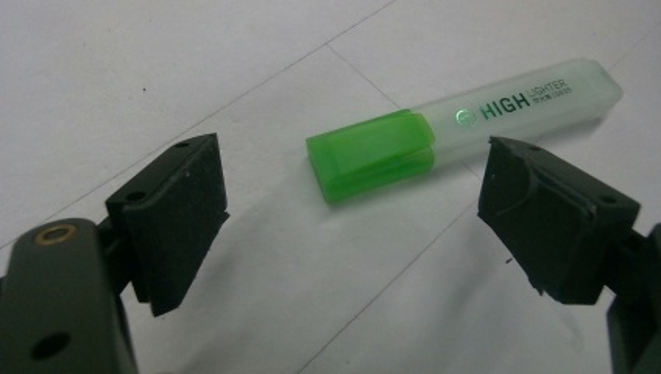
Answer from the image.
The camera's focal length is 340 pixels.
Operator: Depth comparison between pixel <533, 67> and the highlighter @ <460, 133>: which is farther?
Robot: pixel <533, 67>
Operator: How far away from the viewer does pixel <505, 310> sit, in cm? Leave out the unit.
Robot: 10.8
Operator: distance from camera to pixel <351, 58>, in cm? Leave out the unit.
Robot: 14.9
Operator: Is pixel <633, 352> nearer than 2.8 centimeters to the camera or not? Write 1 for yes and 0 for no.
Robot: 0
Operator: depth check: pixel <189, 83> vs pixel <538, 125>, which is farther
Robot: pixel <189, 83>
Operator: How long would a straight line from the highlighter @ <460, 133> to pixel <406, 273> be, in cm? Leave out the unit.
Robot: 5.2
